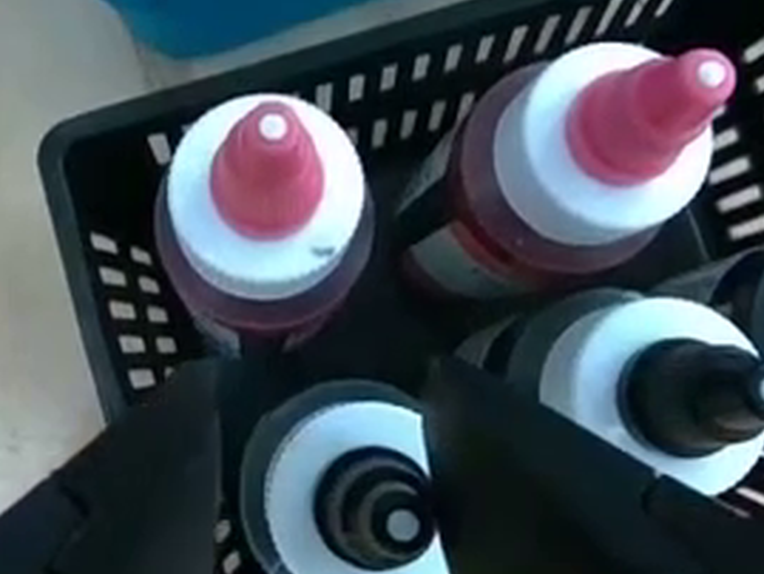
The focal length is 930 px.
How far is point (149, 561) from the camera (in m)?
0.064
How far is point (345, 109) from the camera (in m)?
0.194
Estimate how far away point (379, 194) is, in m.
0.222
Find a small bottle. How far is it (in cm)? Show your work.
Position in the image: (563, 171)
Opposite edges: (535, 66), (603, 268)
Size in the image = √((603 − 535)² + (268 − 66)²) = 213 px
Actual size ≈ 3.1 cm
Distance from the camera = focal length × actual size ÷ size in the image = 930 × 3.1 ÷ 213 = 13.5 cm
